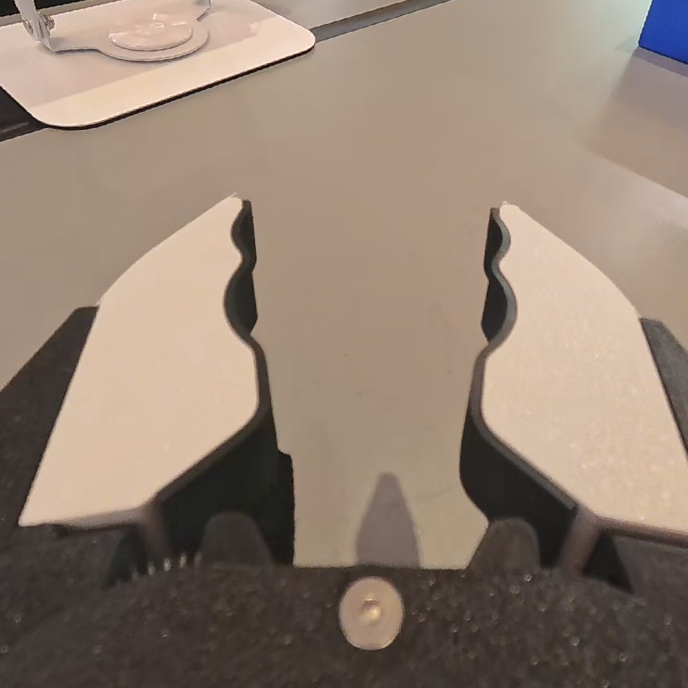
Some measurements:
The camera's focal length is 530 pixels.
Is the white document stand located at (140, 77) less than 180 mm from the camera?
Nope.
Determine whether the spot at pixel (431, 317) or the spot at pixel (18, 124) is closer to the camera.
The spot at pixel (431, 317).
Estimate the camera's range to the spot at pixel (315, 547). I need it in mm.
197 mm.
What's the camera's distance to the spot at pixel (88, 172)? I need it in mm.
303 mm.
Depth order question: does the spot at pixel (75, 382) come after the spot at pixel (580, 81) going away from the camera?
Nope.
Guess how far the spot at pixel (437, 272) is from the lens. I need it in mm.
271 mm.
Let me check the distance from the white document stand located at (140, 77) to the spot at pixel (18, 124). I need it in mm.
85 mm.
